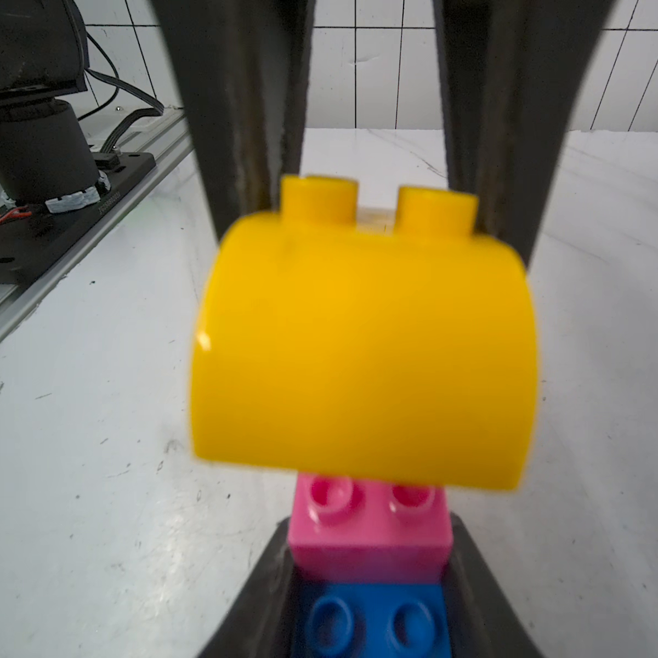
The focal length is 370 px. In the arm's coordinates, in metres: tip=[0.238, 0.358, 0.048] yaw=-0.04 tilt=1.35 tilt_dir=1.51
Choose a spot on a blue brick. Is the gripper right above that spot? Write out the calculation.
Blue brick: at (370, 620)
Where the gripper would land: (361, 587)
Gap right in the picture ≈ 0.000 m
Gap up in the picture ≈ -0.019 m
Picture right, in the arm's axes = (cos(yaw), sin(yaw)) = (cos(-0.04), sin(-0.04)) = (0.999, -0.040)
Picture up, in the arm's axes = (-sin(yaw), cos(yaw)) = (0.040, 0.999)
Move = gap right × picture right + gap up × picture up = 0.000 × (0.999, -0.040) + (-0.019) × (0.040, 0.999) = (-0.001, -0.019) m
Target = tip + move = (0.238, 0.358) + (-0.001, -0.019) = (0.237, 0.339) m
Length of the move = √((-0.001)² + (-0.019)²) = 0.019 m
Lined up (within 0.02 m)? 0.019 < 0.02, so yes
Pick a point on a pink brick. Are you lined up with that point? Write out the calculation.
Pink brick: at (370, 527)
Where the gripper would land: (361, 587)
Gap right in the picture ≈ -0.002 m
Gap up in the picture ≈ -0.010 m, ignoring height (the point only appears above the landing spot because of the viewpoint)
Picture right, in the arm's axes = (cos(yaw), sin(yaw)) = (cos(-0.04), sin(-0.04)) = (0.999, -0.040)
Picture up, in the arm's axes = (-sin(yaw), cos(yaw)) = (0.040, 0.999)
Move = gap right × picture right + gap up × picture up = -0.002 × (0.999, -0.040) + (-0.010) × (0.040, 0.999) = (-0.002, -0.010) m
Target = tip + move = (0.238, 0.358) + (-0.002, -0.010) = (0.236, 0.348) m
Length of the move = √((-0.002)² + (-0.010)²) = 0.010 m
Lined up (within 0.02 m)? 0.010 < 0.02, so yes
